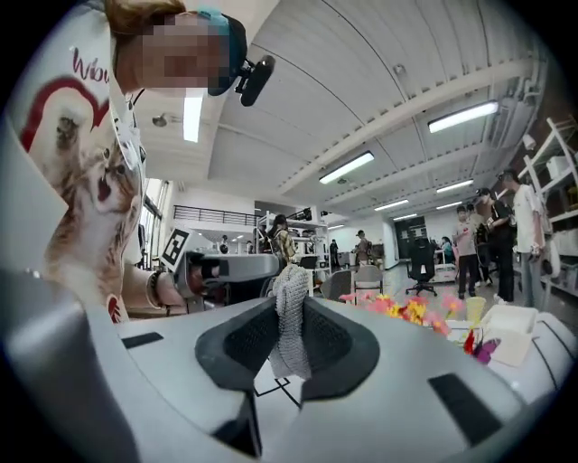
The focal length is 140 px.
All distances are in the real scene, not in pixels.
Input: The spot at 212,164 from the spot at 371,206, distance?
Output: 18 feet
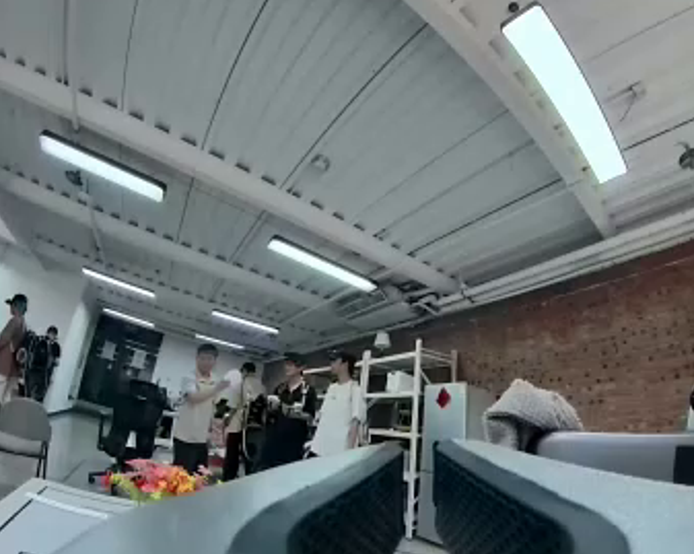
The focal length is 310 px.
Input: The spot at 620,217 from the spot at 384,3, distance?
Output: 9 feet
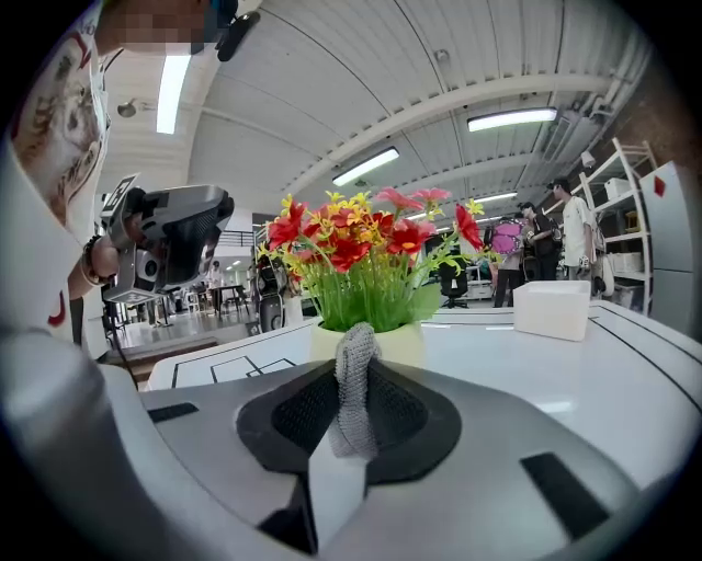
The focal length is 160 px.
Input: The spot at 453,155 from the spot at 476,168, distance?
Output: 2 feet
